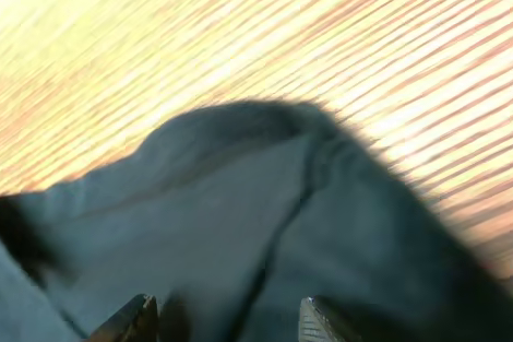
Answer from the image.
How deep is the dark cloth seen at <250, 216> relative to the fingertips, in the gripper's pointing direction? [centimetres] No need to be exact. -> 3 cm
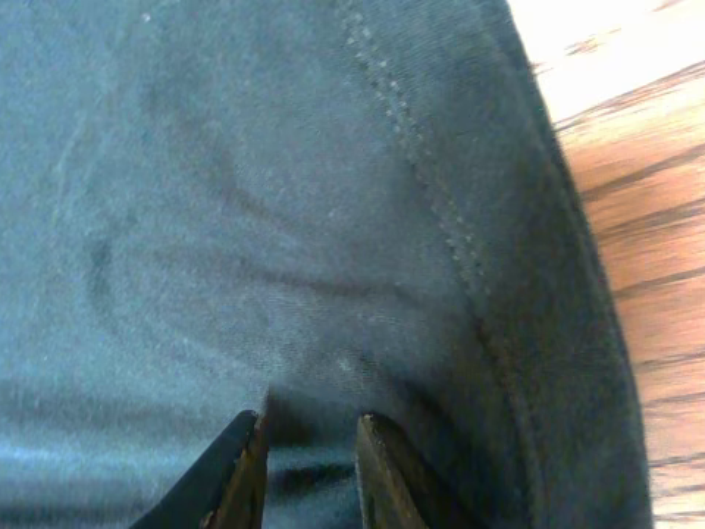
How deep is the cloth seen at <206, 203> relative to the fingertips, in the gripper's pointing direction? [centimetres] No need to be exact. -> 2 cm
